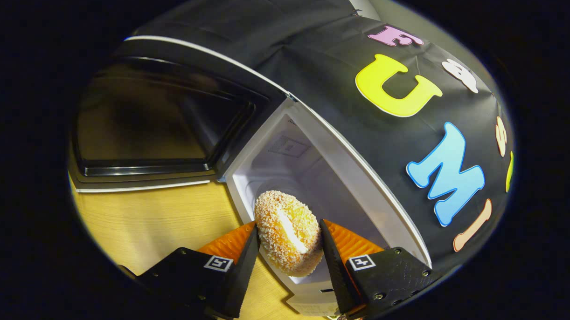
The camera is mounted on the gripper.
Tell me the distance from the viewpoint to the crumb-coated oval bun. [metres] Number only.
=> 0.105
